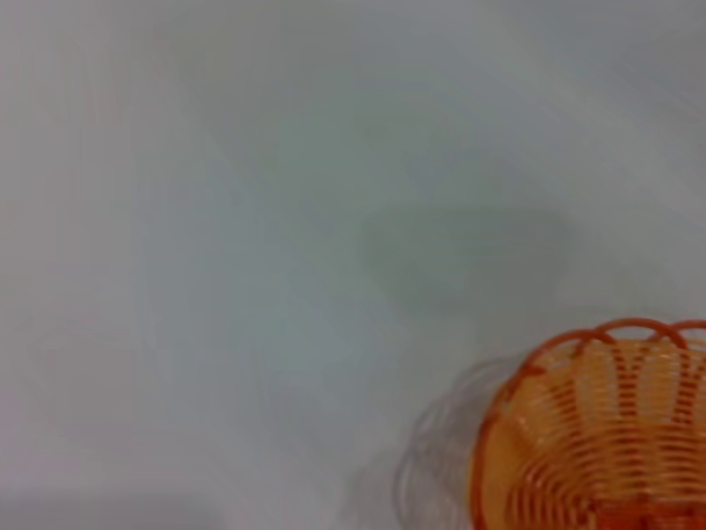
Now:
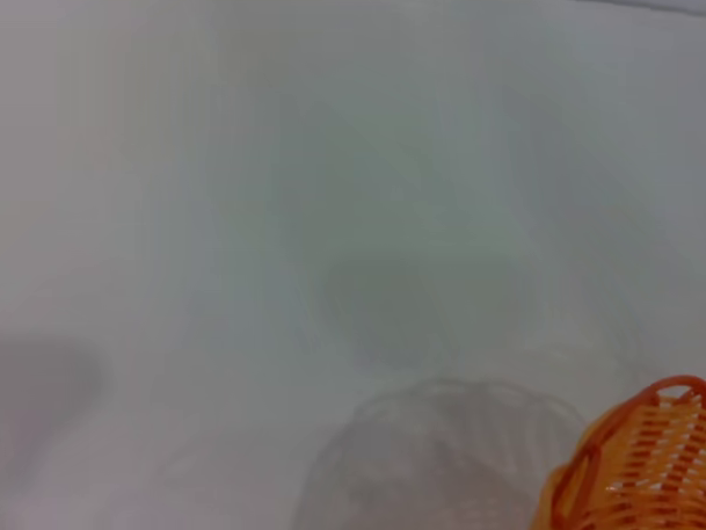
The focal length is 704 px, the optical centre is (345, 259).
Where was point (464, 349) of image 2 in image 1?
[483, 130]
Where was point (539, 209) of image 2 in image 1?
[498, 8]
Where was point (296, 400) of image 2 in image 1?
[373, 207]
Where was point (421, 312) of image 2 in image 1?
[438, 117]
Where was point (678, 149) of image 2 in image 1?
out of view
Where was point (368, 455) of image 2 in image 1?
[442, 224]
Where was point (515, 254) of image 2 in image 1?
[493, 48]
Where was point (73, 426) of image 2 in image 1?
[231, 272]
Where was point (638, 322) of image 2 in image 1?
[615, 61]
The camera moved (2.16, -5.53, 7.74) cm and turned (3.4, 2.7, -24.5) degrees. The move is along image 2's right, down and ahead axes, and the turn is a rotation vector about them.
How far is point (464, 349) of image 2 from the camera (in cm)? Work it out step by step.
Same point in image 1: (483, 130)
Lens distortion: small
With the camera's turn undone = (483, 130) rotated by (-3.4, -2.7, 24.5) degrees = (481, 233)
Shift in y = 233 - 349 = -116 px
Pixels from centre = 233 - 259 = -26 px
Depth = (focal length × move down - pixels from centre × move ahead) / shift = (704 × (-5.53) - (-26) × 7.74) / (-116) = (-3893.12 - (-201.24)) / (-116) = -3691.88 / (-116) = 31.8 cm
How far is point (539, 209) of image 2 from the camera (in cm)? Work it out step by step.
Same point in image 1: (498, 8)
Lens distortion: small
With the camera's turn undone = (498, 8) rotated by (-3.4, -2.7, 24.5) degrees = (541, 132)
Shift in y = 132 - 209 = -77 px
Pixels from centre = 132 - 259 = -127 px
Depth = (focal length × move down - pixels from centre × move ahead) / shift = (704 × (-5.53) - (-127) × 7.74) / (-77) = (-3893.12 - (-982.98)) / (-77) = -2910.14 / (-77) = 37.8 cm
